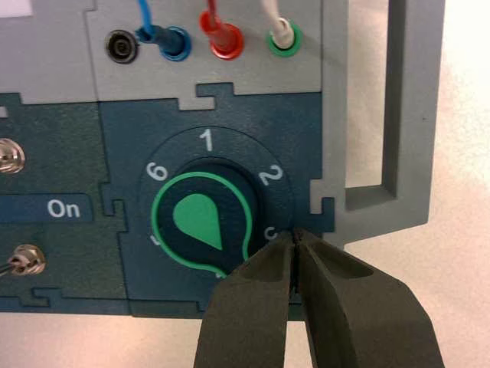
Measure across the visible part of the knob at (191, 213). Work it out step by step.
Physical size ≈ 4.1 cm
Endpoints: (152, 205), (253, 227)
Apparent size = √((253 - 152)² + (227 - 205)²) = 103 px
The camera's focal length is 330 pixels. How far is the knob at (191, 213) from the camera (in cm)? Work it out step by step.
Depth = focal length · physical size / apparent size = 330 · 4.1 / 103 = 13.1 cm
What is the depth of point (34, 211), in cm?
15.9
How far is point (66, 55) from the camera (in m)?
0.14
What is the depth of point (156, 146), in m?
0.15
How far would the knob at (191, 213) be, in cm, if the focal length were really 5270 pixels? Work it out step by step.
Depth = focal length · physical size / apparent size = 5270 · 4.1 / 103 = 209.8 cm
